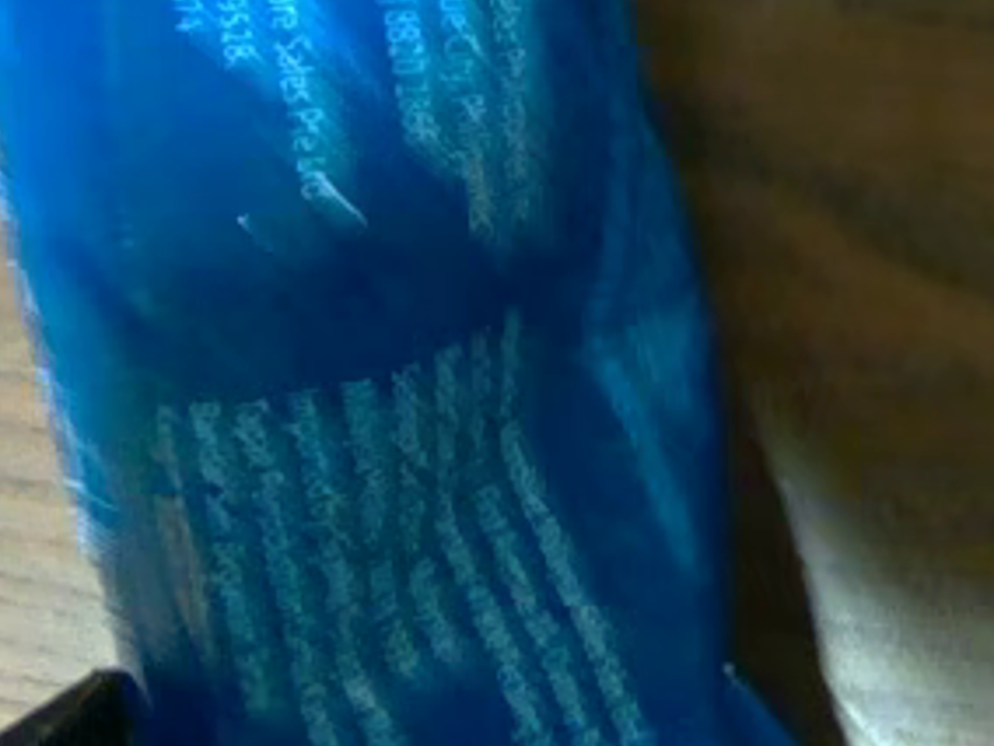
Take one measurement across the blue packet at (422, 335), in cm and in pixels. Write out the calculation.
Actual size ~ 4.9 cm
Edges: (57, 426), (696, 268)
Size in pixels = sqrt((696 - 57)**2 + (426 - 268)**2) = 658 px
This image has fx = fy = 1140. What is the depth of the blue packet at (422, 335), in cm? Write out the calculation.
Distance from the camera = focal length * actual size / size in pixels = 1140 * 4.9 / 658 = 8.5 cm
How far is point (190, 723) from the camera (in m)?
0.085
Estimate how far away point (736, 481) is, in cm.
10.0
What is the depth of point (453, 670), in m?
0.086
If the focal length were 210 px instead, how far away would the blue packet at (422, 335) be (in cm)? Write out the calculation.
Distance from the camera = focal length * actual size / size in pixels = 210 * 4.9 / 658 = 1.6 cm
